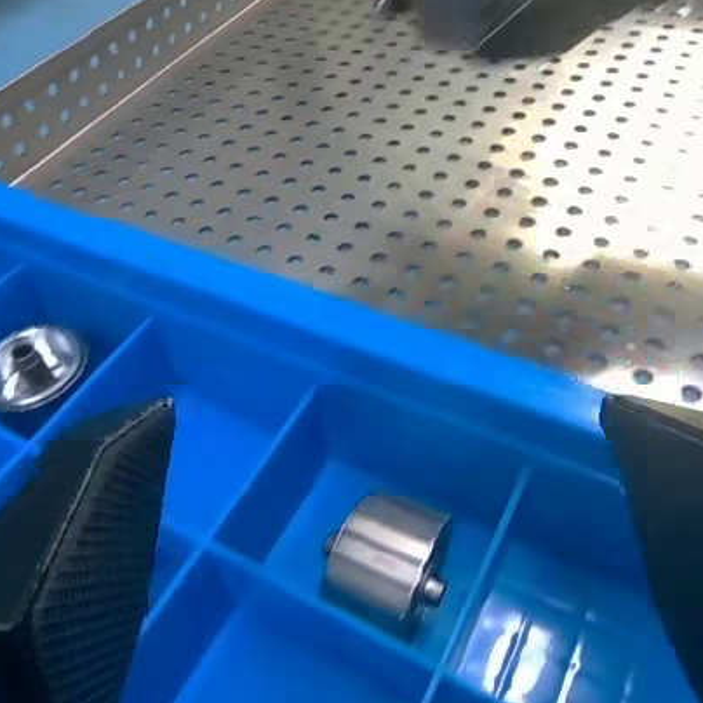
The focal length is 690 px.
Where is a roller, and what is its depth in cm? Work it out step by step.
Pixel: (383, 555)
Edges: (340, 529), (446, 587)
Apparent span = sqrt((446 - 340)**2 + (587 - 529)**2) = 121 px
Actual span ~ 2.7 cm
Distance = focal length * actual span / apparent span = 690 * 2.7 / 121 = 15.4 cm
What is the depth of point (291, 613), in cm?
15.3
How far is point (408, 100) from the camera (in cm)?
35.0
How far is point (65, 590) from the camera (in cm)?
6.5
